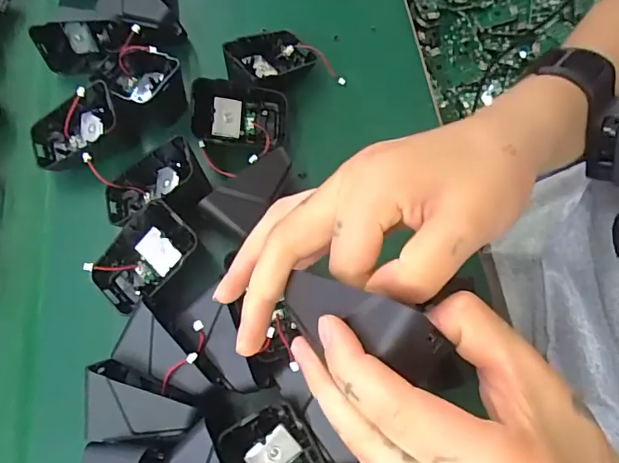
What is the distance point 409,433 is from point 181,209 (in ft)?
0.754

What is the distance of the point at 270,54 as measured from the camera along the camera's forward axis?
15.08 inches

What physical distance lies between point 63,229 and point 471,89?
57.8 centimetres

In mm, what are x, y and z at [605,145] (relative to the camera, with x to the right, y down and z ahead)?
(158, -46, 264)

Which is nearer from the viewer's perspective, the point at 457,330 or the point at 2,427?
the point at 457,330

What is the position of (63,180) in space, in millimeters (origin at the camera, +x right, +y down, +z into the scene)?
(-181, -37, 359)

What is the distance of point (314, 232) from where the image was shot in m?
0.215

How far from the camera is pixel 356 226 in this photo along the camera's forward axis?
7.97 inches

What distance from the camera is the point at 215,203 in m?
0.307

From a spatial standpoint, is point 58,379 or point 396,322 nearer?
point 396,322

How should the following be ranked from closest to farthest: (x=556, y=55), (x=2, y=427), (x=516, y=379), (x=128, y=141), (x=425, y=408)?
(x=425, y=408) → (x=516, y=379) → (x=556, y=55) → (x=2, y=427) → (x=128, y=141)

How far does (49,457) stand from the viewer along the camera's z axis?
12.31 inches

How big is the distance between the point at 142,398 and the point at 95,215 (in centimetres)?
15.1

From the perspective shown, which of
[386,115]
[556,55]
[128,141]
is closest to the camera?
[556,55]

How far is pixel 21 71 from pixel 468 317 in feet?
1.324

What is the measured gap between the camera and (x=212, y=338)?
0.283 m

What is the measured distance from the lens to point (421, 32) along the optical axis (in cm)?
75.3

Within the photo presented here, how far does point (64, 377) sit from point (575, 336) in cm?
34.9

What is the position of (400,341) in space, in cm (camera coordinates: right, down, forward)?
(3.3, 4.0, 17.9)

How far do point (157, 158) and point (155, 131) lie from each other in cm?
4.6

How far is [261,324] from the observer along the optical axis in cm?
21.4

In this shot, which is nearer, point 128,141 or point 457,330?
point 457,330

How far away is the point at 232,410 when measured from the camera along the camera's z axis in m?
0.275
